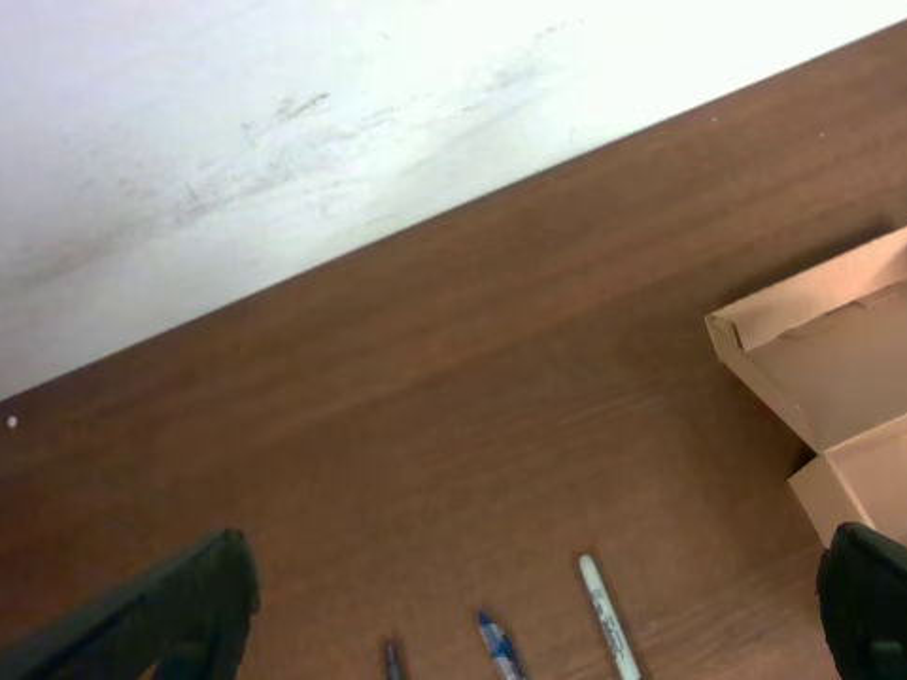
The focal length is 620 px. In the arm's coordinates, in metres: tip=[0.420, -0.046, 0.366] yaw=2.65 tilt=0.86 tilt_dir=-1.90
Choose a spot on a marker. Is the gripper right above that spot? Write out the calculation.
Marker: pixel (615, 639)
Going straight down, the gripper lands at: (637, 585)
Error right in the image ≈ -0.016 m
Error up in the image ≈ -0.035 m
Image right, in the arm's axes = (cos(yaw), sin(yaw)) = (cos(2.65), sin(2.65)) = (-0.882, 0.472)
Image up, in the arm's axes = (-sin(yaw), cos(yaw)) = (-0.472, -0.882)
Move = error right × image right + error up × image up = -0.016 × (-0.882, 0.472) + (-0.035) × (-0.472, -0.882) = (0.031, 0.023) m
Target = tip + move = (0.420, -0.046) + (0.031, 0.023) = (0.451, -0.023) m
Length of the move = √(0.031² + 0.023²) = 0.039 m
Lined up (within 0.02 m)? 0.039 ≥ 0.02, so no
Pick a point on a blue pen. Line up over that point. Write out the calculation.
Blue pen: pixel (497, 641)
Going straight down, the gripper lands at: (637, 585)
Error right in the image ≈ -0.100 m
Error up in the image ≈ -0.038 m
Image right, in the arm's axes = (cos(yaw), sin(yaw)) = (cos(2.65), sin(2.65)) = (-0.882, 0.472)
Image up, in the arm's axes = (-sin(yaw), cos(yaw)) = (-0.472, -0.882)
Move = error right × image right + error up × image up = -0.100 × (-0.882, 0.472) + (-0.038) × (-0.472, -0.882) = (0.106, -0.014) m
Target = tip + move = (0.420, -0.046) + (0.106, -0.014) = (0.526, -0.060) m
Length of the move = √(0.106² + (-0.014)²) = 0.107 m
Lined up before the move (within 0.02 m)? 0.107 ≥ 0.02, so no
